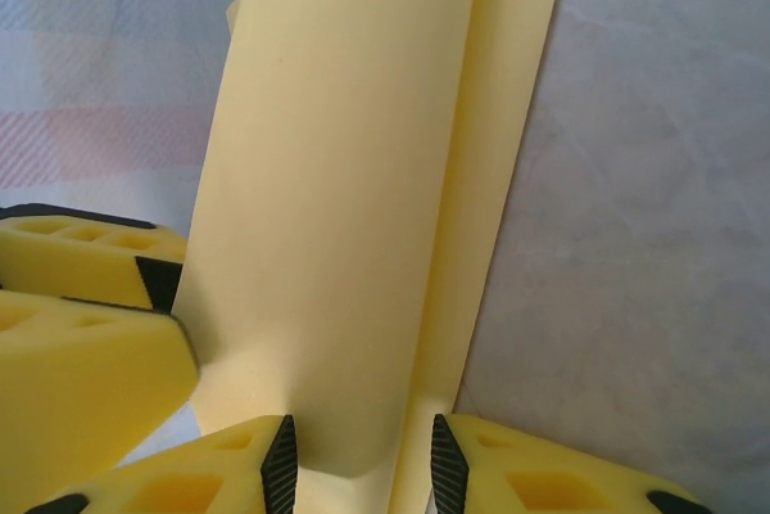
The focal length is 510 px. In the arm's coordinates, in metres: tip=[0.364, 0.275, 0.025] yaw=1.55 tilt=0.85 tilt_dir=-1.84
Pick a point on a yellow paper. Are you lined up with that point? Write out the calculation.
Yellow paper: pixel (300, 298)
Going straight down, the gripper lands at: (371, 436)
Gap right in the picture ≈ -0.012 m
Gap up in the picture ≈ 0.026 m
Picture right, in the arm's axes = (cos(yaw), sin(yaw)) = (cos(1.55), sin(1.55)) = (0.021, 1.000)
Picture up, in the arm's axes = (-sin(yaw), cos(yaw)) = (-1.000, 0.021)
Move = gap right * picture right + gap up * picture up = -0.012 * (0.021, 1.000) + 0.026 * (-1.000, 0.021) = (-0.026, -0.011) m
Goal = tip + move = (0.364, 0.275) + (-0.026, -0.011) = (0.338, 0.264) m
Distance to move = sqrt((-0.026)^2 + (-0.011)^2) = 0.028 m
Lined up (within 0.02 m)? 0.028 >= 0.02, so no
